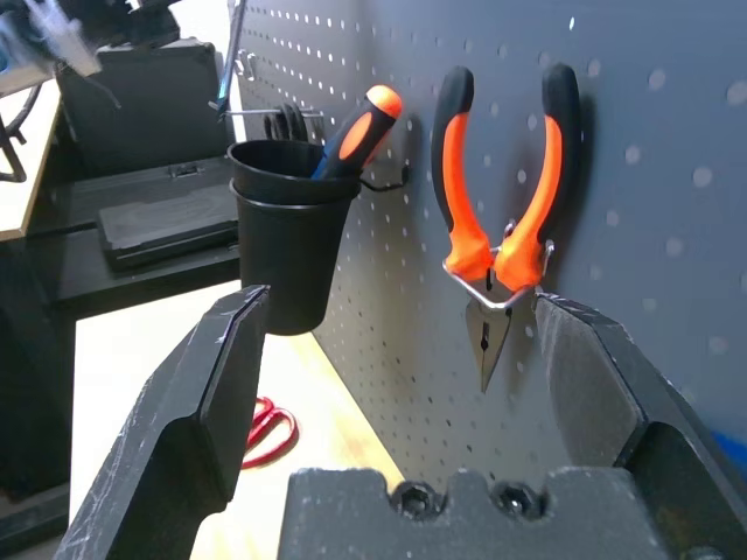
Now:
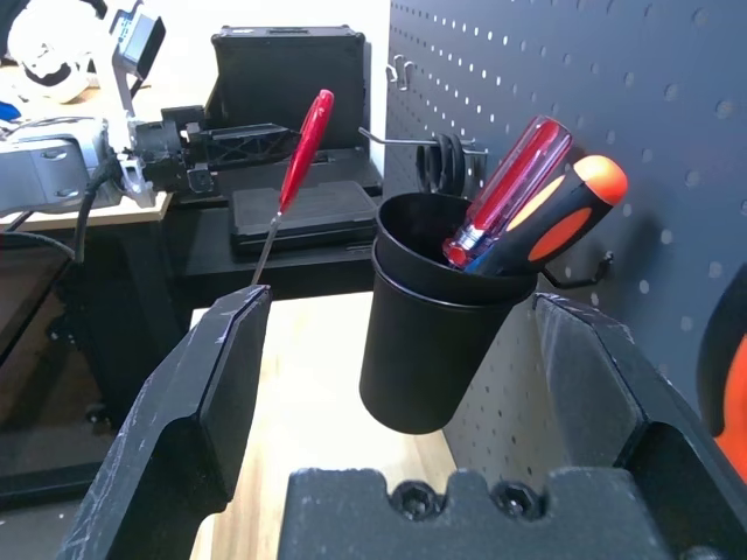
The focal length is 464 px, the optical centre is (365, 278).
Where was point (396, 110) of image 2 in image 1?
[249, 101]
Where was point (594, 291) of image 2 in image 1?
[404, 192]
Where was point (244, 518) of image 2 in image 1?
hidden
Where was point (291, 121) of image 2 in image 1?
[153, 138]
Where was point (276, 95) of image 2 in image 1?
[130, 111]
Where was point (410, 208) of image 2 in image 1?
[260, 153]
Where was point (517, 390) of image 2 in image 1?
[379, 300]
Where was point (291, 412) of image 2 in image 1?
hidden
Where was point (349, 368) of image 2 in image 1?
hidden
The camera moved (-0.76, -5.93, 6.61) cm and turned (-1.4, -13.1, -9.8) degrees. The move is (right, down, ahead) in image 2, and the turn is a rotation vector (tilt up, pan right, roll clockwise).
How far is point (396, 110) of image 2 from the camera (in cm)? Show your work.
Same point in image 1: (249, 101)
Lens distortion: small
Corrected for the turn = (249, 101) rotated by (1.4, 13.1, 9.8) degrees = (388, 84)
Parallax in y = 84 - 110 = -26 px
Pixels from centre = 84 - 278 = -194 px
Depth = (focal length * move down - pixels from centre * move ahead) / parallax = (464 * (-5.93) - (-194) * 6.61) / (-26) = (-2751.52 - (-1282.34)) / (-26) = -1469.18 / (-26) = 56.5 cm
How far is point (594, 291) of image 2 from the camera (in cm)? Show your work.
Same point in image 1: (404, 192)
Lens distortion: small
Corrected for the turn = (404, 192) rotated by (1.4, 13.1, 9.8) degrees = (531, 193)
Parallax in y = 193 - 291 = -98 px
Pixels from centre = 193 - 278 = -85 px
Depth = (focal length * move down - pixels from centre * move ahead) / parallax = (464 * (-5.93) - (-85) * 6.61) / (-98) = (-2751.52 - (-561.85)) / (-98) = -2189.67 / (-98) = 22.3 cm
